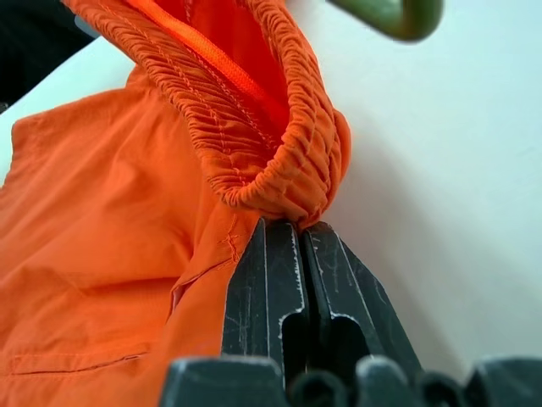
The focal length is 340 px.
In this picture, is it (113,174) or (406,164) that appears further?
(113,174)

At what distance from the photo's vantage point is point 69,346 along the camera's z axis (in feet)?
0.490

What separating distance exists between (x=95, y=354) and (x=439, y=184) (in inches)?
6.31

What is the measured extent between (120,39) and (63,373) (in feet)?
0.464

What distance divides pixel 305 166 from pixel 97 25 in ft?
0.330

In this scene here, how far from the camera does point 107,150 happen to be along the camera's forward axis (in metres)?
0.233

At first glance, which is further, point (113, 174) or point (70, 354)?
point (113, 174)

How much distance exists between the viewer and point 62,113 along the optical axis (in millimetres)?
271

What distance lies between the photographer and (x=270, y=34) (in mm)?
85

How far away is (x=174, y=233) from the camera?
0.161 meters

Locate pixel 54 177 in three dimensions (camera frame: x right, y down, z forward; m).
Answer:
(-0.156, -0.018, 0.246)

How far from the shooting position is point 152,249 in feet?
0.520

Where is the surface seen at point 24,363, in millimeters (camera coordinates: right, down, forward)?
(-115, 76, 157)

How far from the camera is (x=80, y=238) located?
0.599ft

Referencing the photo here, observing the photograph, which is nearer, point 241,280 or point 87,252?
point 241,280

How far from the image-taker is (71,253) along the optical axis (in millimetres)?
177

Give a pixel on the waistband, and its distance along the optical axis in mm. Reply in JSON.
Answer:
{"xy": [288, 169], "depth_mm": 67}

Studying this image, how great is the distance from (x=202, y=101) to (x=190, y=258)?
0.076m
